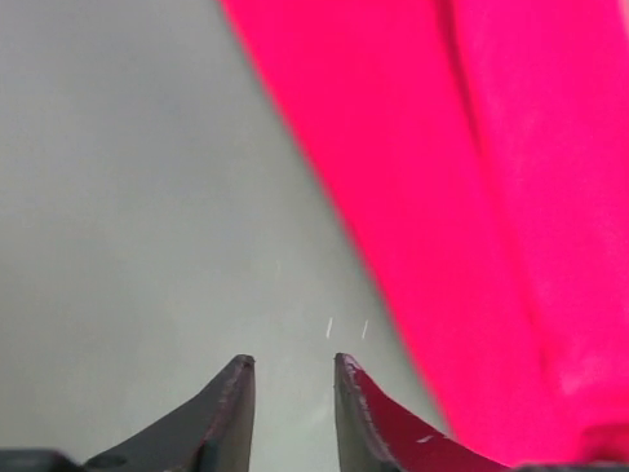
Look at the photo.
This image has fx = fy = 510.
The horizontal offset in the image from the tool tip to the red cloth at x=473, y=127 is 9.6 cm to the right.
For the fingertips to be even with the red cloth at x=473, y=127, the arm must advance 16.4 cm.
